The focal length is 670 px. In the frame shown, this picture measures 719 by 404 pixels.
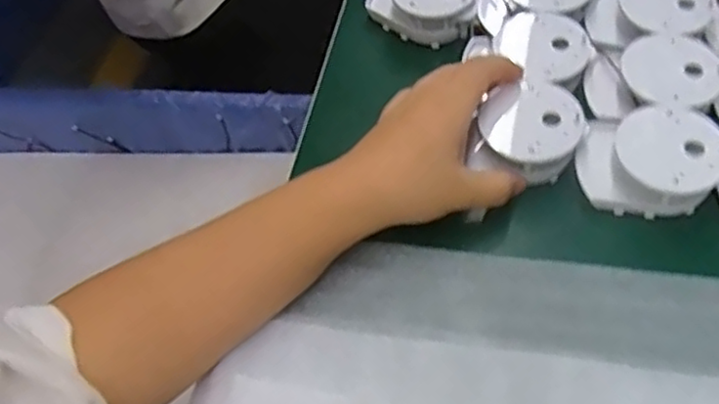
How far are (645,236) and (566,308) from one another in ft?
0.23

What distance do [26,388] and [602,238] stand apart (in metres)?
0.32

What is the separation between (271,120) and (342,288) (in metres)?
0.36

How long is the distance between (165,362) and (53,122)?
468 millimetres

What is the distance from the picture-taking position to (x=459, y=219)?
419 mm

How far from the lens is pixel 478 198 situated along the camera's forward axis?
393 millimetres

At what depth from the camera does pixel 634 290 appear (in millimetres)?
381

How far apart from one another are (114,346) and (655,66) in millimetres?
367

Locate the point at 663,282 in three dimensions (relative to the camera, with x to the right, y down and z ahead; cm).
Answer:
(17.5, 4.6, 38.1)

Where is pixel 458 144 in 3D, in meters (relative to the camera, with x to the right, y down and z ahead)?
(0.057, -0.033, 0.384)

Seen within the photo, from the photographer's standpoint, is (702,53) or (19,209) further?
(19,209)

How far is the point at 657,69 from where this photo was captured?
0.43 meters

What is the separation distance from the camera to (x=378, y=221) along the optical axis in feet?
1.26

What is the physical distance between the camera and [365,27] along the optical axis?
52.3 cm

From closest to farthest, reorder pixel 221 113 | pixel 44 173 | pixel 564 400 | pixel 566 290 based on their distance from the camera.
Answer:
pixel 564 400 < pixel 566 290 < pixel 221 113 < pixel 44 173

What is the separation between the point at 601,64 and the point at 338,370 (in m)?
0.28

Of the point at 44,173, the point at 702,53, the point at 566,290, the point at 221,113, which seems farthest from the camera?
the point at 44,173

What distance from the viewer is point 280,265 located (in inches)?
14.87

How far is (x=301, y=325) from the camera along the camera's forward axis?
0.38 m

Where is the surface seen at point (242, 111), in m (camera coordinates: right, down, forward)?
(-0.123, -0.096, 0.713)

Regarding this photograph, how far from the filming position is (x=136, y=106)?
72.5 cm

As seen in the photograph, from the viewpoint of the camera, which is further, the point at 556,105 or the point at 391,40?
the point at 391,40
